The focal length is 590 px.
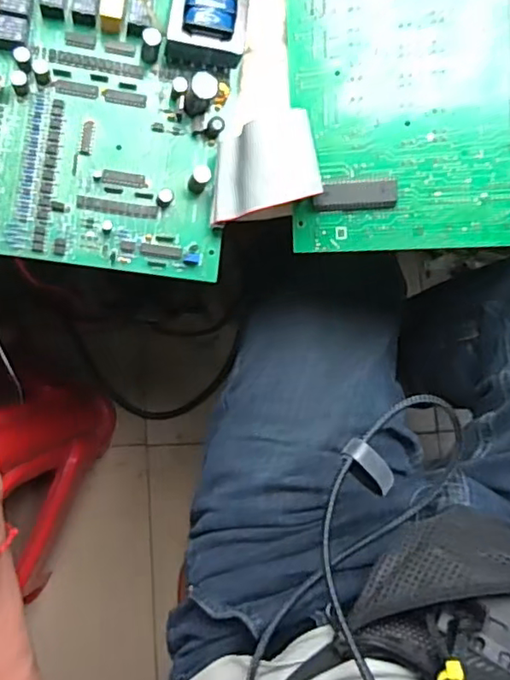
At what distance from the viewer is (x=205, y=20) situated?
335 millimetres

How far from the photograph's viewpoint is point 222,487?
0.47 m

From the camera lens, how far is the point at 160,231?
0.37 meters

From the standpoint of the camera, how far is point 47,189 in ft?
1.14

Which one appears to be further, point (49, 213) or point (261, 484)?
point (261, 484)

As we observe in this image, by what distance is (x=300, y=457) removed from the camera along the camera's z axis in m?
0.45

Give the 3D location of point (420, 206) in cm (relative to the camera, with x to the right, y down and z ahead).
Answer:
(10.2, -8.5, 37.0)

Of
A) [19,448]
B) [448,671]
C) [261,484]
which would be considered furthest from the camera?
[19,448]

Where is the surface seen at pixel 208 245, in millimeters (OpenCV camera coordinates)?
(-31, -62, 376)

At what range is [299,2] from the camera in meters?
0.36

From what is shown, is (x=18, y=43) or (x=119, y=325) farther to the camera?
(x=119, y=325)

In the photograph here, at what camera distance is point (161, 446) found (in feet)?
3.34

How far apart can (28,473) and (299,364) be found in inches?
19.65

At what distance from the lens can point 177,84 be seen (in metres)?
0.35

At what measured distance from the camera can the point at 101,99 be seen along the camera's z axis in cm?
35.4

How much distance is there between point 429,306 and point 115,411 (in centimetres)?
59.4

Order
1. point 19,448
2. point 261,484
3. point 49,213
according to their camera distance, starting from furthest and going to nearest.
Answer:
point 19,448 > point 261,484 > point 49,213

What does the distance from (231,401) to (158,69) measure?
0.910 ft

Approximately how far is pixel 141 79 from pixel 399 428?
342mm

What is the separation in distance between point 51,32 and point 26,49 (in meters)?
0.03

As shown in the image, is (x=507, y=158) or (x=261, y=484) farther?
(x=261, y=484)

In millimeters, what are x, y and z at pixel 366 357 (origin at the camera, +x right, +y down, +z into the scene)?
(88, 12, 488)

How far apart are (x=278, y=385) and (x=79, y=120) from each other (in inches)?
10.08
